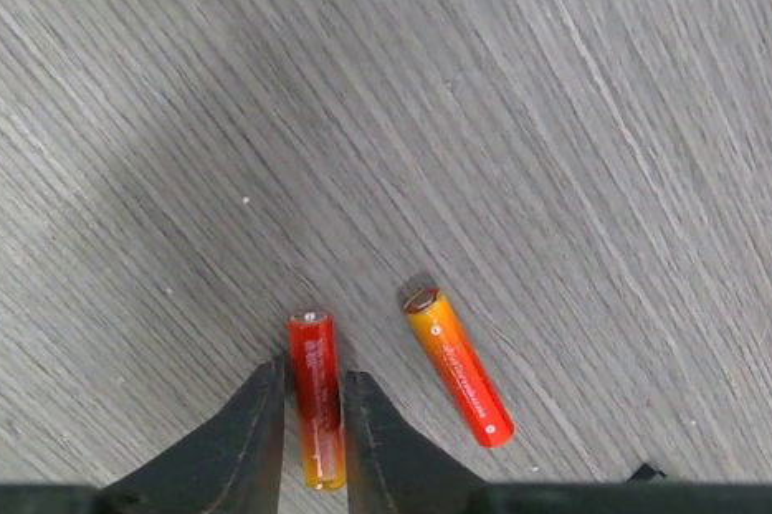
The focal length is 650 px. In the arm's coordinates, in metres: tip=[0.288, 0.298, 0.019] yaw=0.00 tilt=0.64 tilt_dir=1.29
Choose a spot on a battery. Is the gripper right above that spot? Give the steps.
Battery: pixel (432, 318)
Going straight down, the gripper lands at: (311, 380)
Error right in the image: about 0.026 m
Error up in the image: about 0.016 m
Image right, in the arm's axes = (cos(yaw), sin(yaw)) = (cos(0.00), sin(0.00)) = (1.000, 0.000)
Image up, in the arm's axes = (-sin(yaw), cos(yaw)) = (0.000, 1.000)
Move = error right * image right + error up * image up = 0.026 * (1.000, 0.000) + 0.016 * (0.000, 1.000) = (0.026, 0.016) m
Goal = tip + move = (0.288, 0.298) + (0.026, 0.016) = (0.314, 0.314) m
Distance to move = sqrt(0.026^2 + 0.016^2) = 0.031 m
Lined up (within 0.02 m)? 0.031 >= 0.02, so no
